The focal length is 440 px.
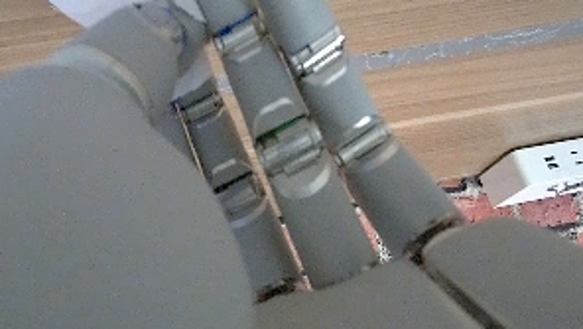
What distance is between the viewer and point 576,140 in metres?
0.59

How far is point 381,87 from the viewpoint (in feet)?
1.21

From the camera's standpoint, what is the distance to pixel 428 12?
0.30 metres

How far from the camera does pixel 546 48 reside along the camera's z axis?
391 millimetres

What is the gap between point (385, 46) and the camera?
322mm

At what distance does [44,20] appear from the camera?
212 mm

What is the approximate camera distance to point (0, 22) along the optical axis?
0.671ft

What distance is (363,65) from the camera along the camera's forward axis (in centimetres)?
33.5
